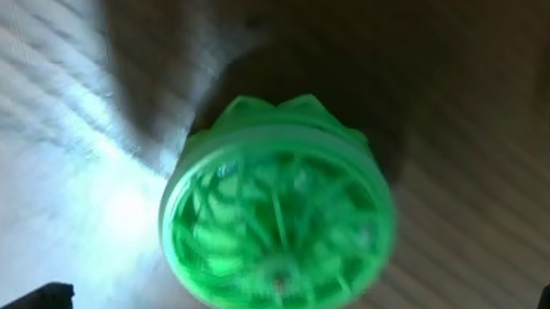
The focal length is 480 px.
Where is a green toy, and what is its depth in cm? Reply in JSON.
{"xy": [280, 215], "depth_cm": 9.9}
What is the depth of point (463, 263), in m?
0.14
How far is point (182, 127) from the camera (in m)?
0.12
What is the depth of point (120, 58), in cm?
10.8
